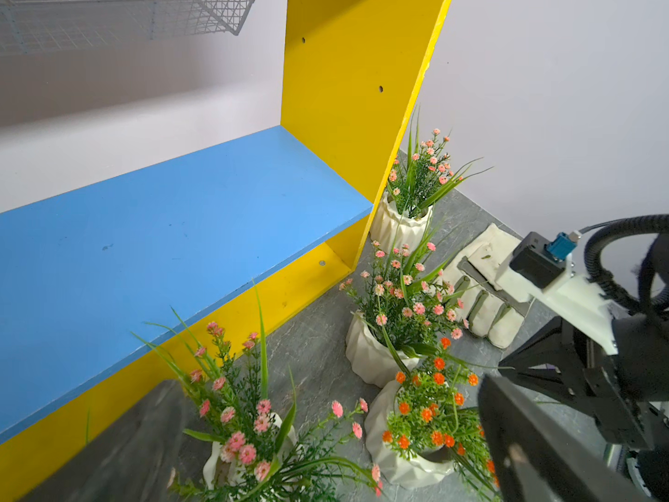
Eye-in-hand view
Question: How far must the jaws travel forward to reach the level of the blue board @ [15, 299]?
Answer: 136mm

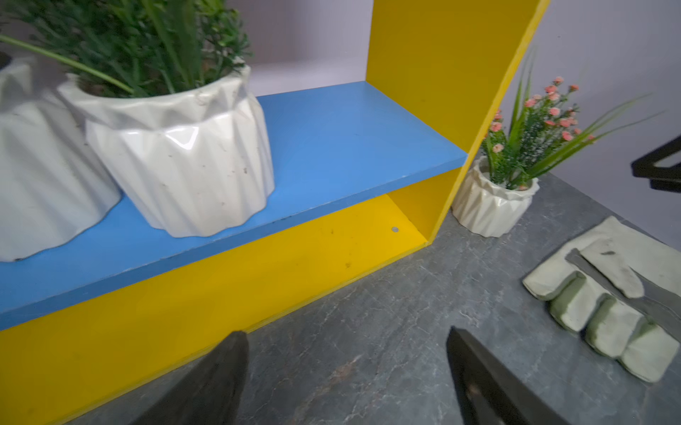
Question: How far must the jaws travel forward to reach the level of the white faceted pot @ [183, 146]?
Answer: 56mm

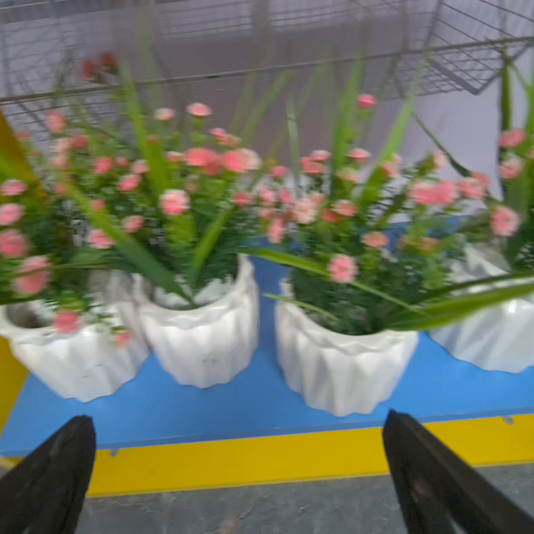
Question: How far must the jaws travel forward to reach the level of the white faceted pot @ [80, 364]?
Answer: 95mm

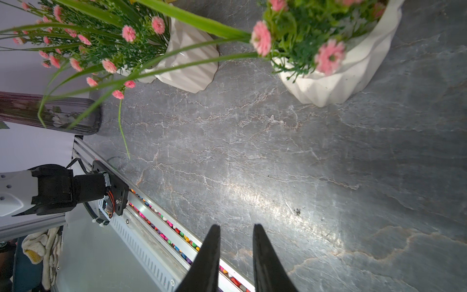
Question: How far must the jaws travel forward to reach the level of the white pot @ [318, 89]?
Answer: 69mm

